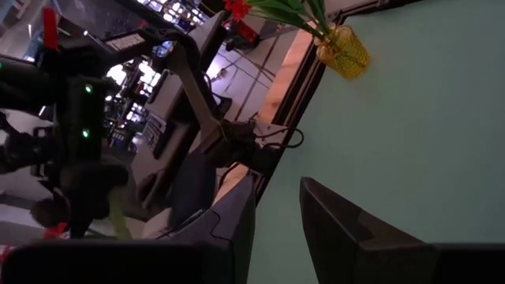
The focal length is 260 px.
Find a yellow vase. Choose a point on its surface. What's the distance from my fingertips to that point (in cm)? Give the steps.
Where the fingertips would meet: pixel (279, 186), depth ≈ 10.9 cm
Yellow vase: pixel (342, 54), depth ≈ 44.9 cm
Forward = object depth - fingertip depth = 44.9 - 10.9 = 34.0 cm
Right of the fingertips ≈ 14.4 cm
Down from the fingertips ≈ -17.4 cm
Total distance = √(forward² + right² + down²) = √(34.0² + 14.4² + (-17.4)²) = 40.8 cm
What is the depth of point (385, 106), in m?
0.401
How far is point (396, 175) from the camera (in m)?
0.343
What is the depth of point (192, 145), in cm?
97.8
